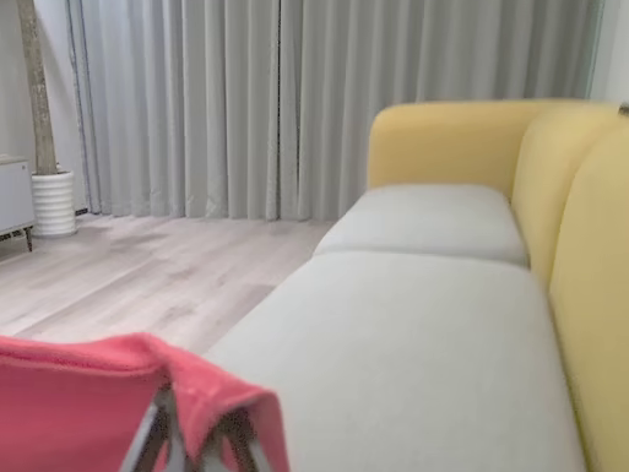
- distance from camera to the spot at pixel (373, 66)? Roughly is fine.
- 3.6 m
- How much farther than the spot at pixel (304, 378) is the spot at pixel (332, 267) from the camera? Roughly is fine.
- 0.6 m
- the depth at the spot at pixel (353, 343)? Roughly is fine.
- 1.0 m
